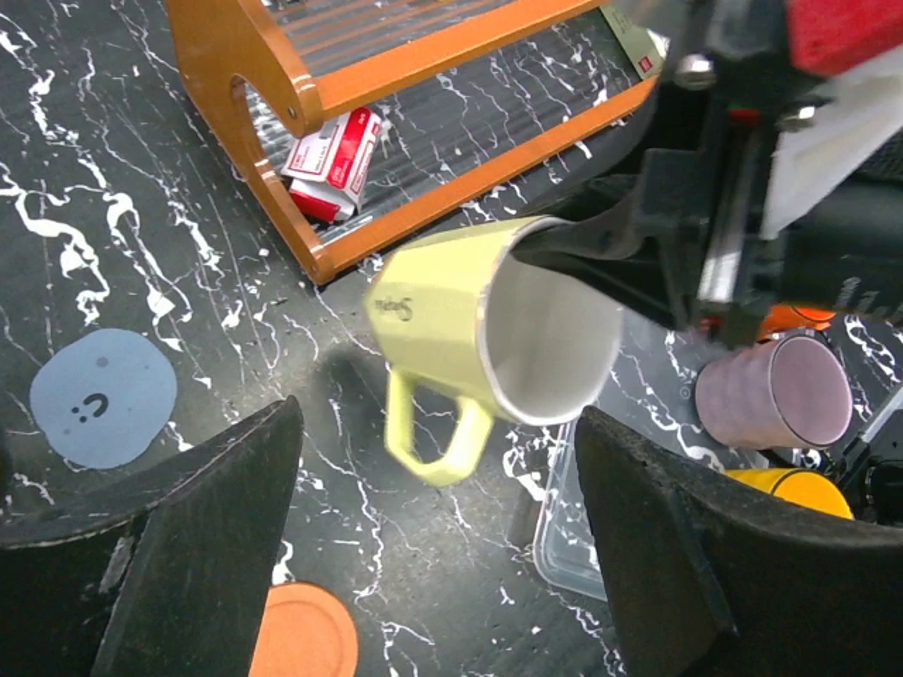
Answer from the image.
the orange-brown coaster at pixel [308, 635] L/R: left
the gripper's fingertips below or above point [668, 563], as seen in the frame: above
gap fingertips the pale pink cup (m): 0.386
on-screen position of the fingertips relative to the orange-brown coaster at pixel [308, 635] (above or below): above
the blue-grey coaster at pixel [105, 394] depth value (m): 0.354
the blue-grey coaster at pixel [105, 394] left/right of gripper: left
